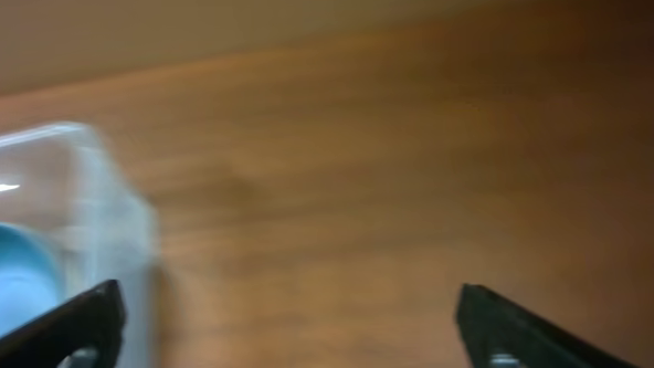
gripper right or left of the container @ (35, 181)? Return JSON.
Answer:
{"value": "right"}
To sit in the horizontal centre of the image, should the blue bowl @ (7, 284) move right or left? Return JSON.
Answer:
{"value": "right"}
Would the fingertips go beyond being level with the container @ (35, 181) if the gripper moved 50 cm the way it points? Return JSON.
Answer:
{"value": true}
